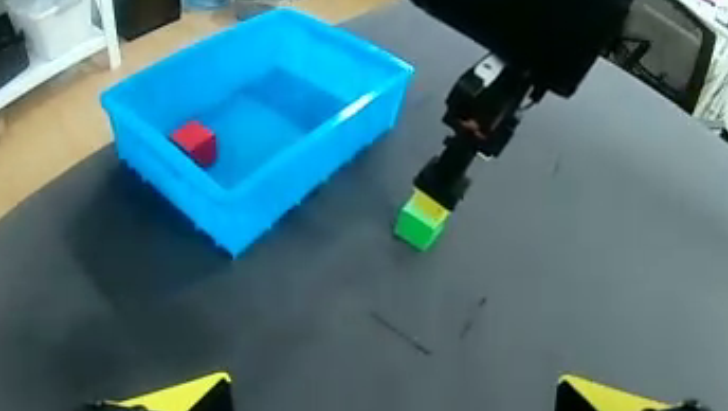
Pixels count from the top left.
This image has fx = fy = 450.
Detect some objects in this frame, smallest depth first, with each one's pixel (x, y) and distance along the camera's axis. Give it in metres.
red cube: [193, 138]; 0.330 m
blue plastic bin: [288, 98]; 0.433 m

